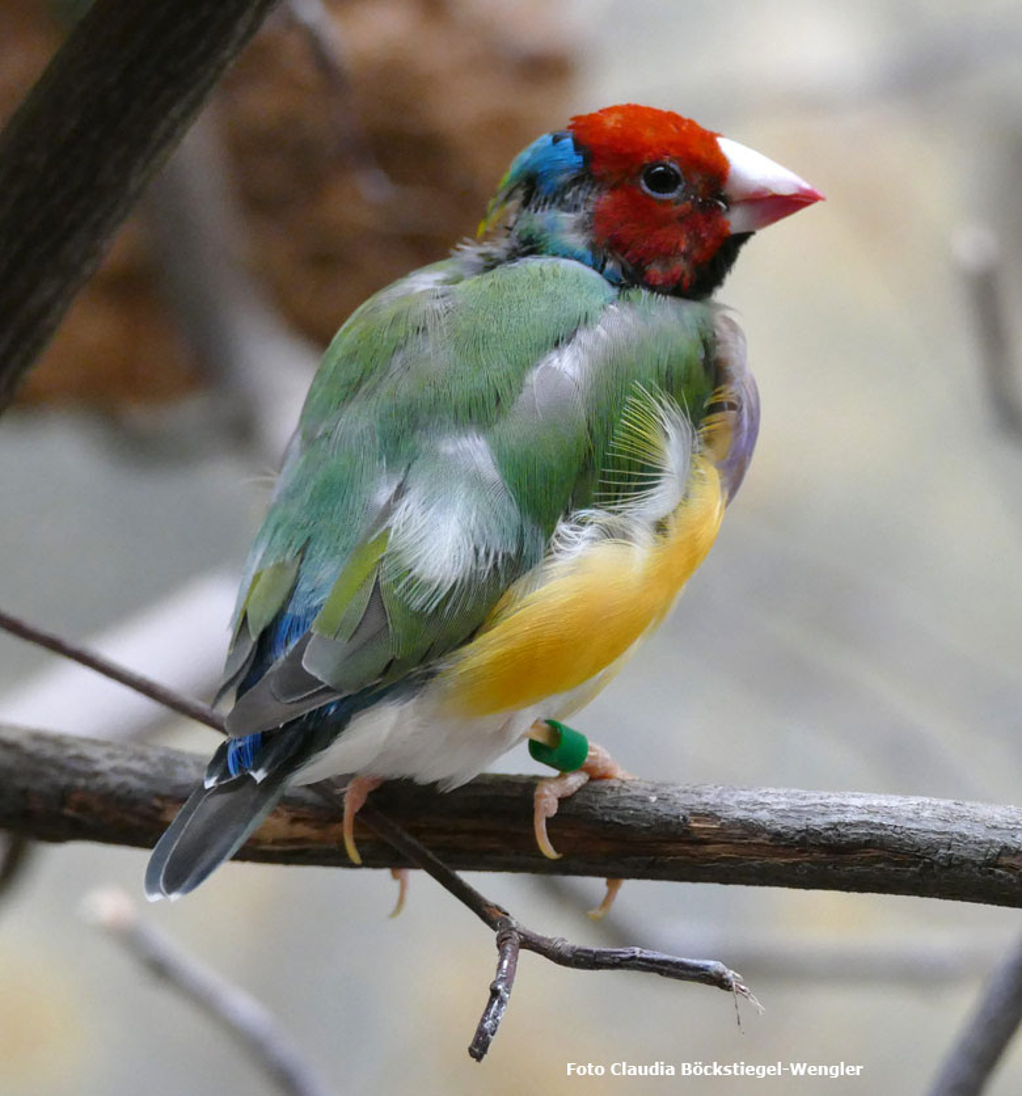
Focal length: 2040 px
width across the gouldian finch: 4.7 cm
depth at the gouldian finch: 22.3 cm
camera depth of the thin twig @ <532, 938>: 20.1 cm
the gouldian finch @ <493, 479>–the thin twig @ <532, 938> distance: 5.1 cm
